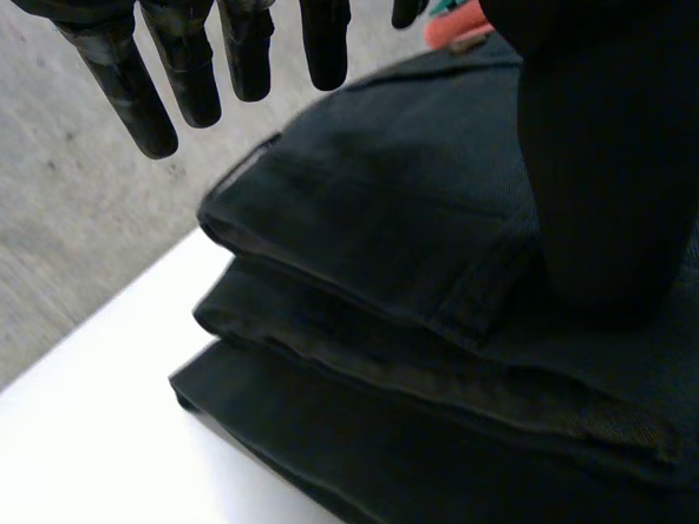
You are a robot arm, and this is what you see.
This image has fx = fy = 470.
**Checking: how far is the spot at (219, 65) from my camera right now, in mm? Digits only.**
626

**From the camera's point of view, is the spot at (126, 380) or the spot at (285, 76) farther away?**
spot at (285, 76)

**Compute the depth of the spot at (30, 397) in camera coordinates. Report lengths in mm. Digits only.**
383

